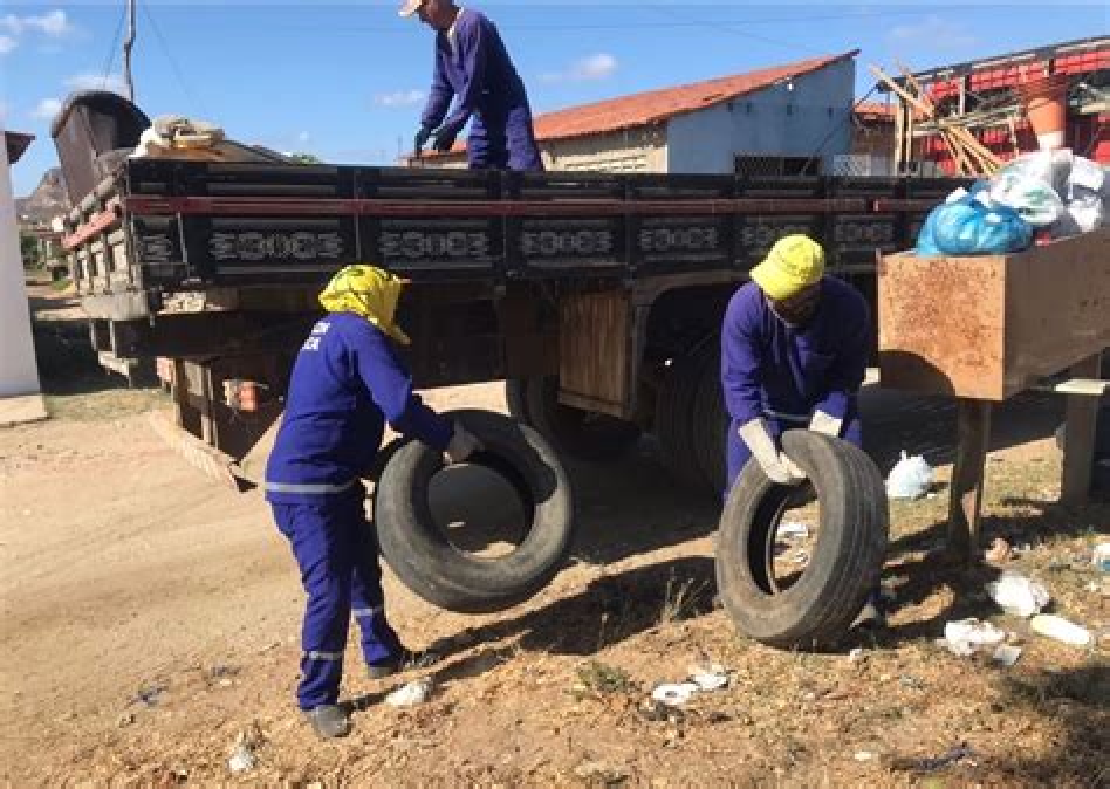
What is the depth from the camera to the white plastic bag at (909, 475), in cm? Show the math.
Edges: (903, 449), (903, 500)
Physical size parallel to the image plane: about 30.0 cm
Size in pixels = 500 - 449 = 51 px
Focal length: about 970 px
Distance = focal length * physical size / size in pixels = 970 * 30.0 / 51 = 570.6 cm
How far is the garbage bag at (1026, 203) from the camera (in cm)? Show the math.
Edges: (994, 176), (1060, 216)
Physical size parallel to the image plane: about 35.7 cm
Size in pixels = sqrt((1060 - 994)^2 + (216 - 176)^2) = 77 px
Distance = focal length * physical size / size in pixels = 970 * 35.7 / 77 = 449.7 cm
